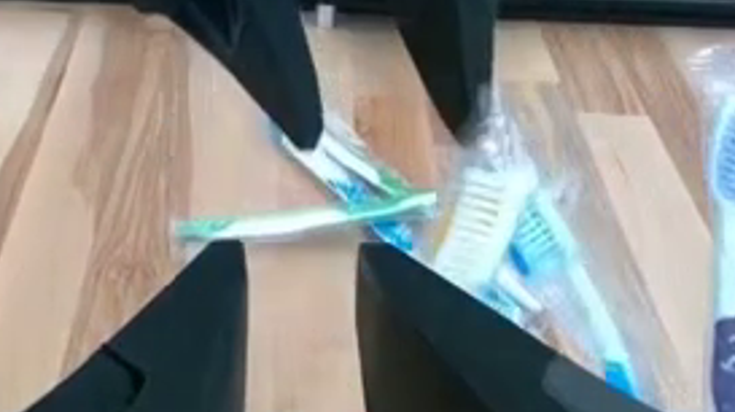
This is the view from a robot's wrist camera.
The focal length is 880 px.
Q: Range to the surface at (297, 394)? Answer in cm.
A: 37.1
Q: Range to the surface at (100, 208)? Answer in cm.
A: 43.4
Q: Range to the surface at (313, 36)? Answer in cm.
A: 57.5
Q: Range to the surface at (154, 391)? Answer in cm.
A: 6.7
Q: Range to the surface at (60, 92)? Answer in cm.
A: 49.9
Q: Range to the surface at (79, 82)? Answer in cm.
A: 51.1
